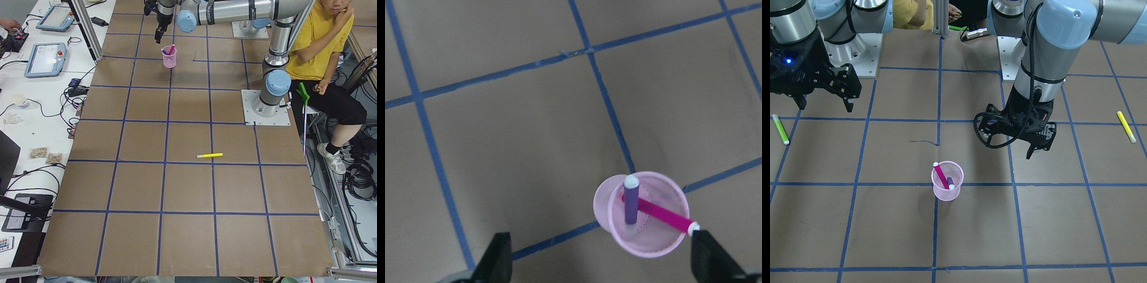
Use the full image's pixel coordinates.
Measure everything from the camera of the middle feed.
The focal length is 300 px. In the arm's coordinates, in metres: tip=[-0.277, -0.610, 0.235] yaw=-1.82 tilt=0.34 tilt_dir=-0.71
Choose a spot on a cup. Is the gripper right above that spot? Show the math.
Cup: pixel (651, 244)
Going straight down, the gripper lands at: (559, 208)
Gap right in the picture ≈ 0.096 m
Gap up in the picture ≈ -0.037 m
Picture right, in the arm's axes = (cos(yaw), sin(yaw)) = (cos(-1.82), sin(-1.82)) = (-0.247, -0.969)
Picture up, in the arm's axes = (-sin(yaw), cos(yaw)) = (0.969, -0.247)
Move = gap right · picture right + gap up · picture up = 0.096 · (-0.247, -0.969) + (-0.037) · (0.969, -0.247) = (-0.060, -0.084) m
Goal = tip + move = (-0.277, -0.610) + (-0.060, -0.084) = (-0.337, -0.694) m
Distance to move = √((-0.060)² + (-0.084)²) = 0.103 m
Lined up (within 0.02 m)? 0.103 ≥ 0.02, so no
